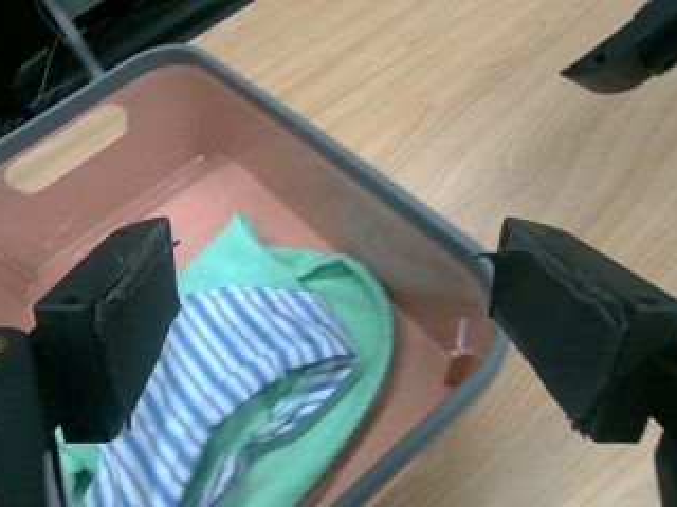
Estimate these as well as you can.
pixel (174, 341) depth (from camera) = 22.3 centimeters
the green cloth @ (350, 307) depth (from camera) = 24.9 centimeters
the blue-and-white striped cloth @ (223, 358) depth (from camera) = 22.3 centimeters
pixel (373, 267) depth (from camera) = 24.6 centimeters
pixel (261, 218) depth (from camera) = 29.9 centimeters
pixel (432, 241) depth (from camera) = 18.5 centimeters
